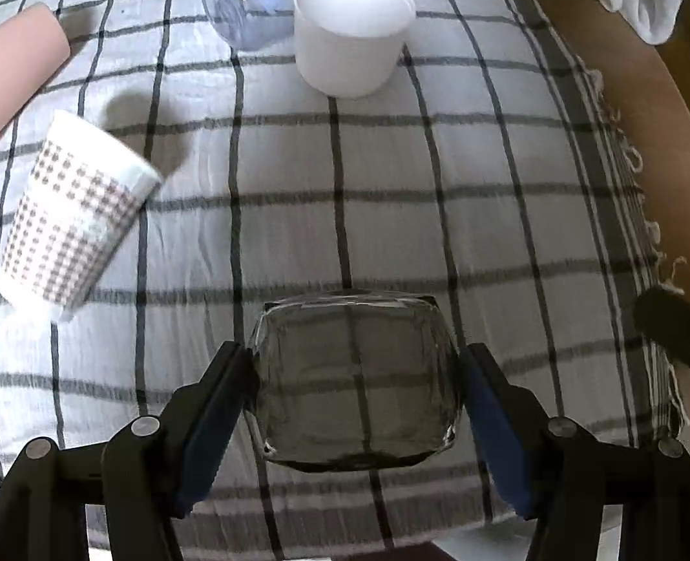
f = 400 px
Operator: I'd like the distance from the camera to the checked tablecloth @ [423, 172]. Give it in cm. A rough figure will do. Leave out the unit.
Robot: 23
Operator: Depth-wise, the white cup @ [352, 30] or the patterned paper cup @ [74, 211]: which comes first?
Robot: patterned paper cup
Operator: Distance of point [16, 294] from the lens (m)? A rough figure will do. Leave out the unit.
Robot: 0.14
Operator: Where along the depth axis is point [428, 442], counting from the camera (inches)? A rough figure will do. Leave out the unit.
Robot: 4
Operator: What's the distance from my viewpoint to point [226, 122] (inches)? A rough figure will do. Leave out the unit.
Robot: 9
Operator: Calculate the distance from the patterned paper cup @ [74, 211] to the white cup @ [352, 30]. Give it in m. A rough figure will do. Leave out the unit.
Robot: 0.16
